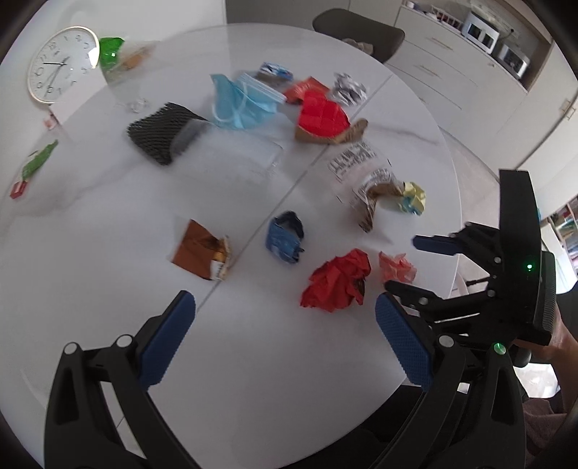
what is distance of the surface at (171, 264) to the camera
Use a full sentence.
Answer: The camera's distance to the surface at (171, 264) comes out to 219 mm.
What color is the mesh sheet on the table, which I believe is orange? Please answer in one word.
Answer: Black
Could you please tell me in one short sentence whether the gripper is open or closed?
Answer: The gripper is open.
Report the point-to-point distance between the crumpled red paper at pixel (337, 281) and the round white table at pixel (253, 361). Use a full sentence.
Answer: The Euclidean distance from the crumpled red paper at pixel (337, 281) to the round white table at pixel (253, 361) measures 113 mm.
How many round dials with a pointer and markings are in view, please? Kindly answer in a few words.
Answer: Just one dial.
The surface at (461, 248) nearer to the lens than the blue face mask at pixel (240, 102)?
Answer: yes
